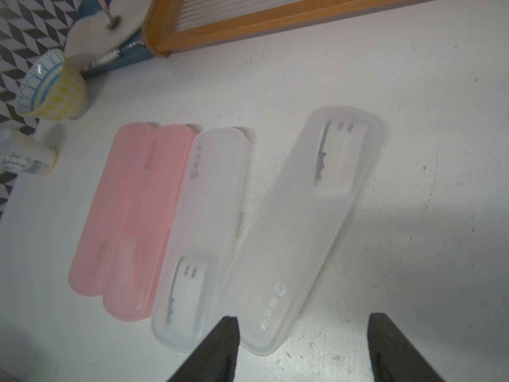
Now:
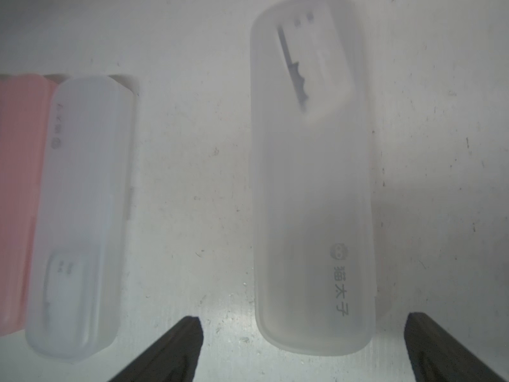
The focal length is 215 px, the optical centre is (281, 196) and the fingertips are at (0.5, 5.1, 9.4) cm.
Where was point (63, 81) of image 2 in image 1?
[201, 130]
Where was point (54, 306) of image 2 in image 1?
[177, 303]
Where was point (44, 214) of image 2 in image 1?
[177, 227]
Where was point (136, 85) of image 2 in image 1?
[252, 135]
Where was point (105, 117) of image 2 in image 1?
[232, 159]
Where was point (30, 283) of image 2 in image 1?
[159, 281]
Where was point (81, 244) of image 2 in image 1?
[204, 254]
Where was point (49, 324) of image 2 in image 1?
[171, 316]
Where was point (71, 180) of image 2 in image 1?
[201, 203]
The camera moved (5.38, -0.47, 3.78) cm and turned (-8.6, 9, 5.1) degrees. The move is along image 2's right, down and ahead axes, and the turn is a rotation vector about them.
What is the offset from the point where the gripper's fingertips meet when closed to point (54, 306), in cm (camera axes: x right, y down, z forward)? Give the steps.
In image 1: (177, 303)
Lens distortion: small
Corrected for the turn = (177, 303) rotated by (8.6, -9, -5.1) degrees = (150, 283)
Disparity in x = 150 − 54 = 96 px
Pixels from centre = 150 − 281 = -131 px
Depth = (focal length × move right − pixels from centre × move ahead) ÷ disparity = (215 × 5.38 − (-131) × 3.78) ÷ 96 = (1156.7 − (-495.18)) ÷ 96 = 1651.88 ÷ 96 = 17.2 cm
Right of the camera ≈ -18.3 cm
Down from the camera ≈ 8.3 cm
From the fingertips = (right, down, depth) − fingertips = (-18.3, 8.3, 17.2) − (0.5, 5.1, 9.4) = (-18.8, 3.2, 7.8) cm
Is that point where the fingertips would close? no
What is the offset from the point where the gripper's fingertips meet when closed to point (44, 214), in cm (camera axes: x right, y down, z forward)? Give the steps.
In image 1: (177, 227)
Lens distortion: small
Corrected for the turn = (177, 227) rotated by (8.6, -9, -5.1) degrees = (136, 207)
Disparity in x = 136 − 44 = 92 px
Pixels from centre = 136 − 281 = -145 px
Depth = (focal length × move right − pixels from centre × move ahead) ÷ disparity = (215 × 5.38 − (-145) × 3.78) ÷ 92 = (1156.7 − (-548.1)) ÷ 92 = 1704.8 ÷ 92 = 18.5 cm
Right of the camera ≈ -20.6 cm
Down from the camera ≈ 1.4 cm
From the fingertips = (right, down, depth) − fingertips = (-20.6, 1.4, 18.5) − (0.5, 5.1, 9.4) = (-21.1, -3.7, 9.1) cm
Is that point where the fingertips would close? no
